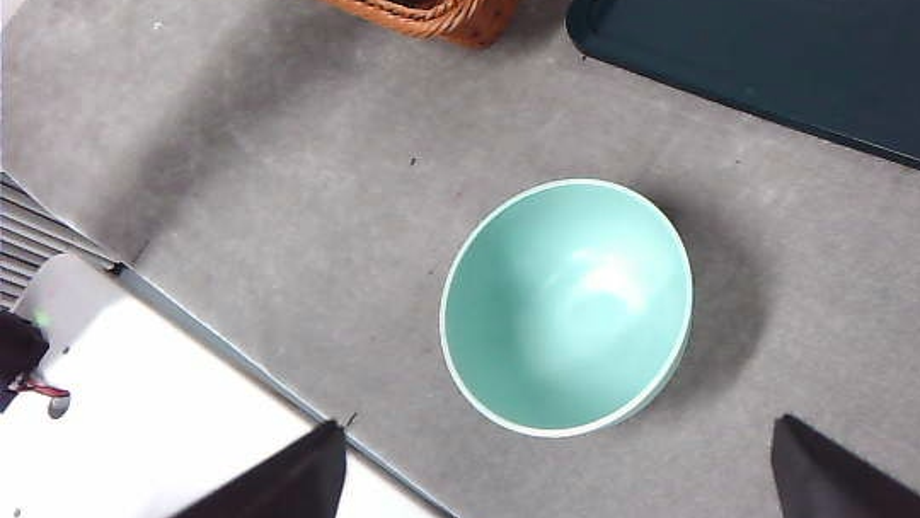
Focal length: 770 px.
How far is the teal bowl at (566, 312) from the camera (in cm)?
36.0
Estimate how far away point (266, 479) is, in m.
0.100
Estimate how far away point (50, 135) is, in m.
0.617
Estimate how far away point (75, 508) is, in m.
0.470
